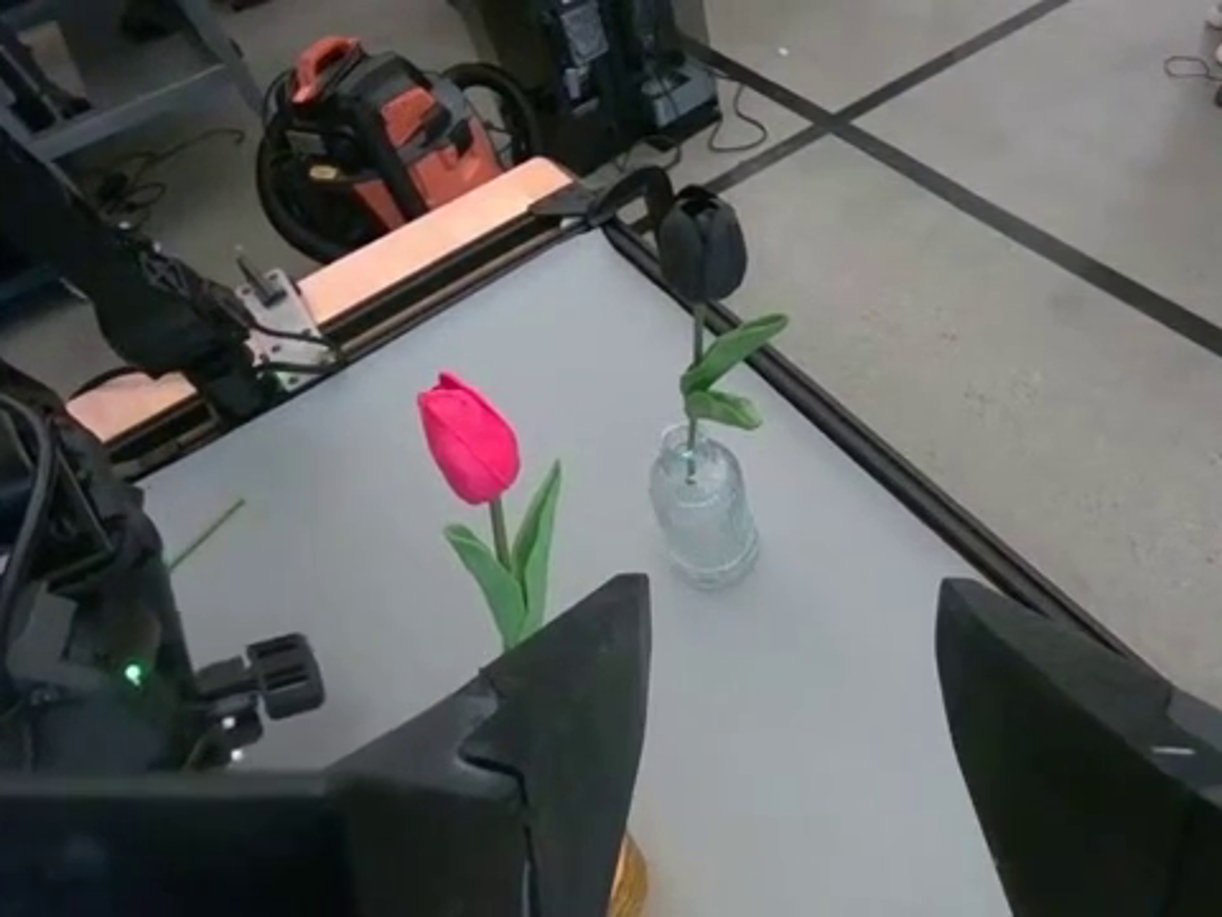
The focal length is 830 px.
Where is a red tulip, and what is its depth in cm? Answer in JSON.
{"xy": [472, 441], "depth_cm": 27.7}
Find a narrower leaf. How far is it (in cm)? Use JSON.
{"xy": [726, 408], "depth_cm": 39.7}
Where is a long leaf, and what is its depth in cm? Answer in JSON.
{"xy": [533, 543], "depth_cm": 31.2}
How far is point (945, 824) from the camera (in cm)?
45.5
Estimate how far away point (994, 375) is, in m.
1.76
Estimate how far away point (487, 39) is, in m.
2.39
